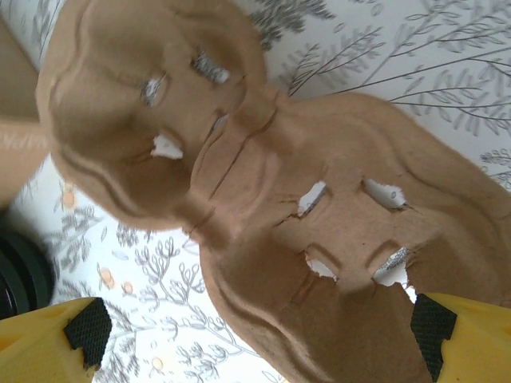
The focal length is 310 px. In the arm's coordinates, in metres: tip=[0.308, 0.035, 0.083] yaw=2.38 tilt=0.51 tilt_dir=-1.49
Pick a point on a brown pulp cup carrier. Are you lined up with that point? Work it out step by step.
Brown pulp cup carrier: pixel (240, 179)
Where the gripper would land: (313, 246)
Error right in the picture ≈ -0.021 m
Error up in the picture ≈ 0.037 m
Picture right, in the arm's axes = (cos(yaw), sin(yaw)) = (cos(2.38), sin(2.38)) = (-0.724, 0.690)
Picture up, in the arm's axes = (-sin(yaw), cos(yaw)) = (-0.690, -0.724)
Move = error right × picture right + error up × picture up = -0.021 × (-0.724, 0.690) + 0.037 × (-0.690, -0.724) = (-0.010, -0.041) m
New position = tip + move = (0.308, 0.035) + (-0.010, -0.041) = (0.298, -0.006) m
Length of the move = √((-0.010)² + (-0.041)²) = 0.042 m
Lined up (within 0.02 m)? 0.042 ≥ 0.02, so no
